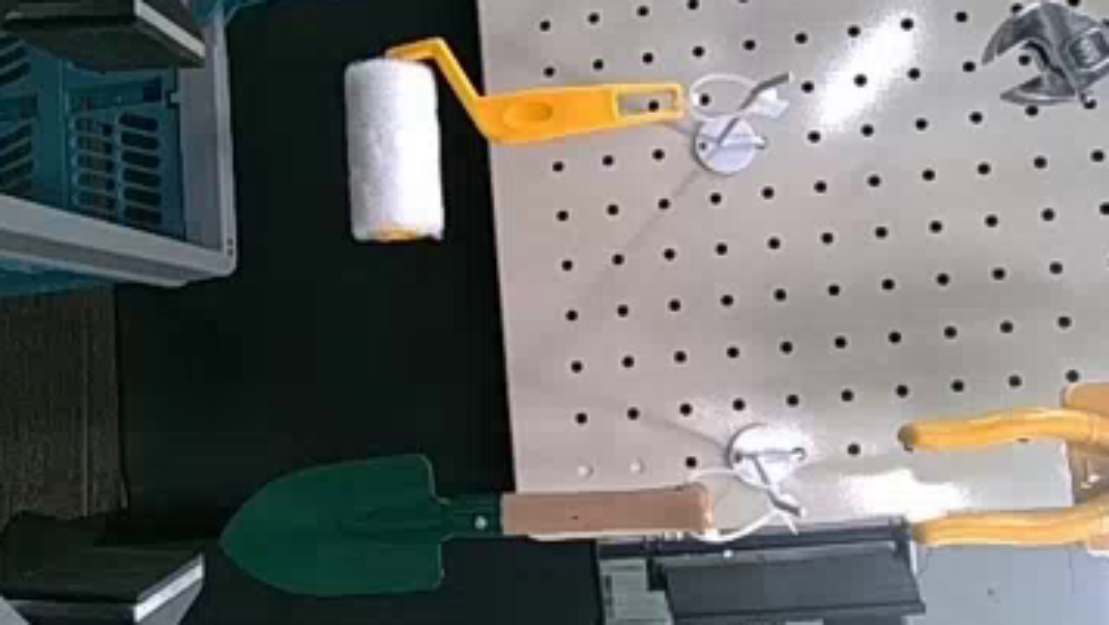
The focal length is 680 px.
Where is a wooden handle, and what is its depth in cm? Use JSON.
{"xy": [650, 511], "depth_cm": 28.3}
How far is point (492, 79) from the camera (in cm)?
40.1
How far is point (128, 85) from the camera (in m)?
0.31
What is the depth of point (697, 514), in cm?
27.9
